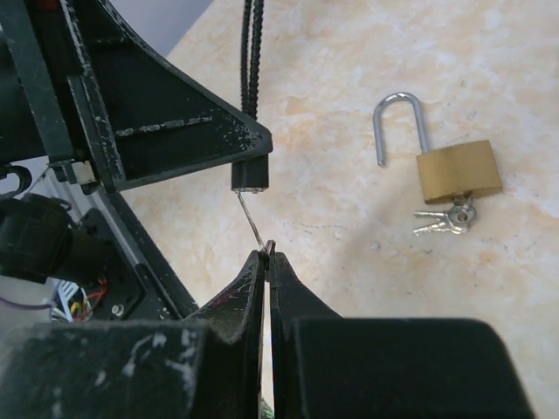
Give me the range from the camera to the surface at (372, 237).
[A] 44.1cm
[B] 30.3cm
[B] 30.3cm
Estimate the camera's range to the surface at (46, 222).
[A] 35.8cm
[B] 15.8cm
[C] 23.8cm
[A] 35.8cm
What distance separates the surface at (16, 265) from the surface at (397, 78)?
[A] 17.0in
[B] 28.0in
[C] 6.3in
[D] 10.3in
[A] 17.0in
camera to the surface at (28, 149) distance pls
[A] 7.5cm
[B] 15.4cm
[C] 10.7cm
[B] 15.4cm
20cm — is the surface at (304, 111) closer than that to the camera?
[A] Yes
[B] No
[B] No
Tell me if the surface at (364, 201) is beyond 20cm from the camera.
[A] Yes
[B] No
[A] Yes
